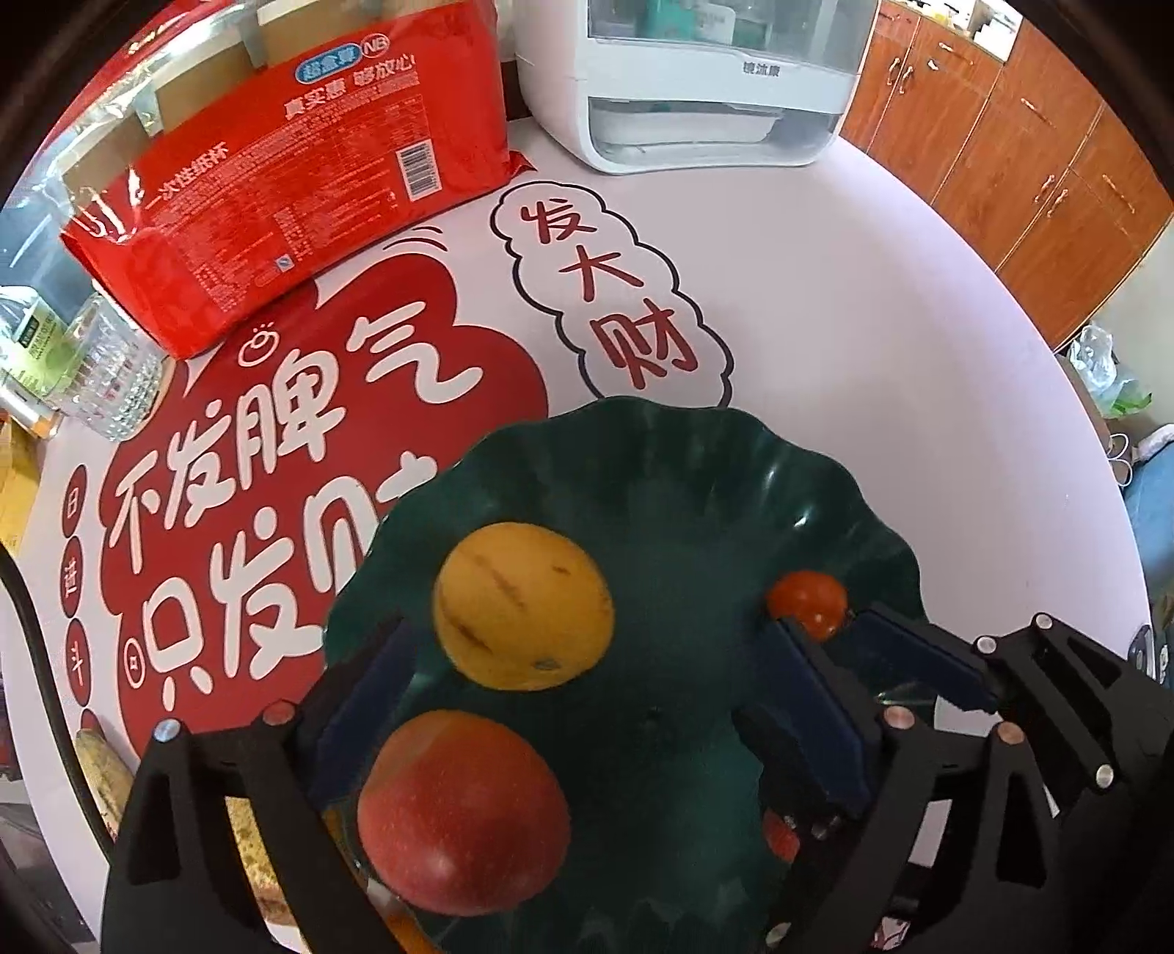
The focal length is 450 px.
How wide is the yellow melon-like fruit, for grasping purposes? (Unit: centimetres)

approximately 5.3 centimetres

distance camera the green plate
(Unit: centimetres)

approximately 16.6 centimetres

